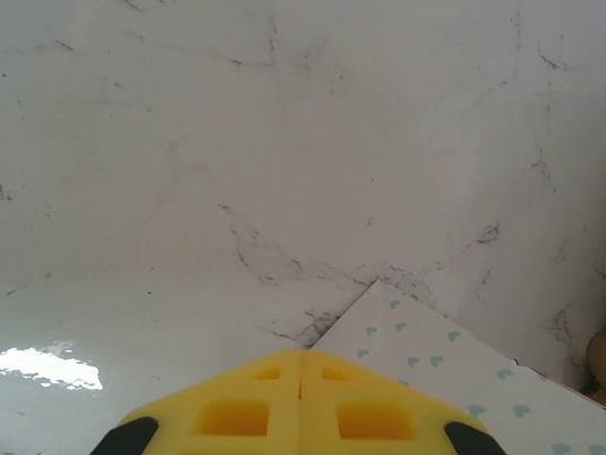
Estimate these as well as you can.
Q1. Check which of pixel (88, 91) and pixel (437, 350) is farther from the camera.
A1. Pixel (437, 350).

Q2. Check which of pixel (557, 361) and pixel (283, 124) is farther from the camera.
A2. Pixel (557, 361).

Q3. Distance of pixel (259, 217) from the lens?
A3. 12.9 centimeters.

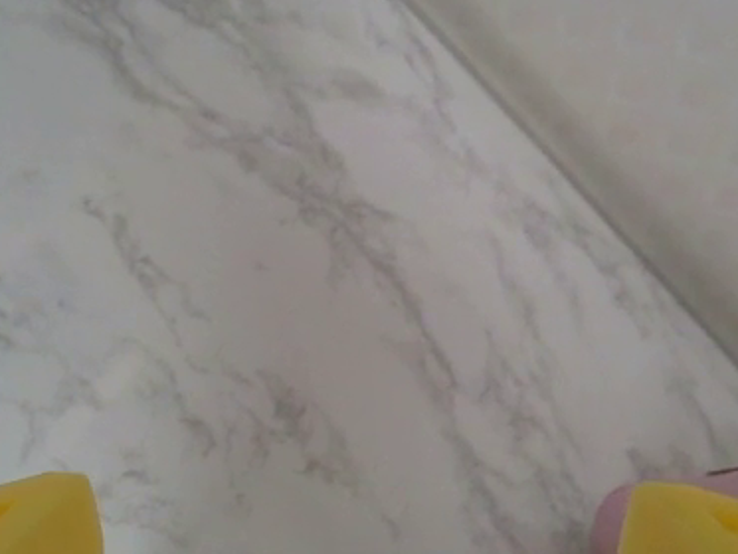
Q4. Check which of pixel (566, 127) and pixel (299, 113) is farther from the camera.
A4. Pixel (566, 127).

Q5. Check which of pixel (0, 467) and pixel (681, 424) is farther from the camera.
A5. Pixel (681, 424).

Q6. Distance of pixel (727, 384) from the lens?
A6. 70.0 centimeters.

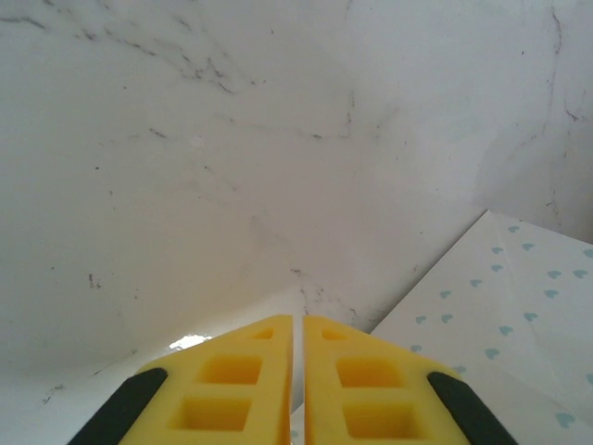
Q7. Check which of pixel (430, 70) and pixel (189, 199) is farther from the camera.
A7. Pixel (430, 70).

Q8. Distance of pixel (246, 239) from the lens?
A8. 9.3 centimeters.

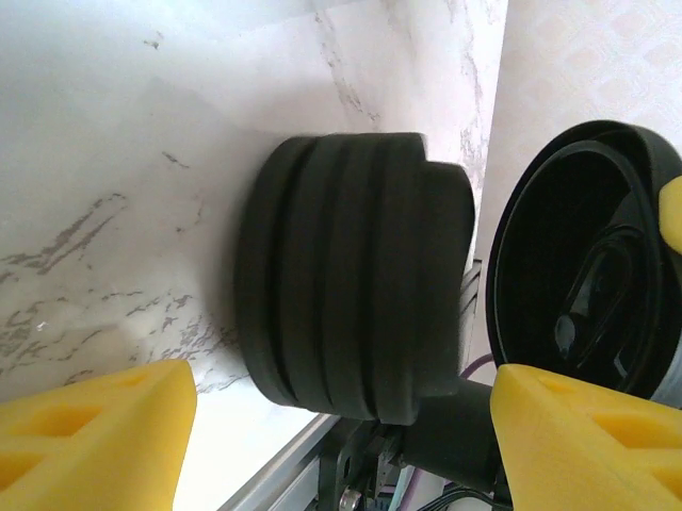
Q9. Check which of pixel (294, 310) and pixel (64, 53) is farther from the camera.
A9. Pixel (294, 310).

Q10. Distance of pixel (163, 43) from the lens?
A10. 8.6 centimeters.

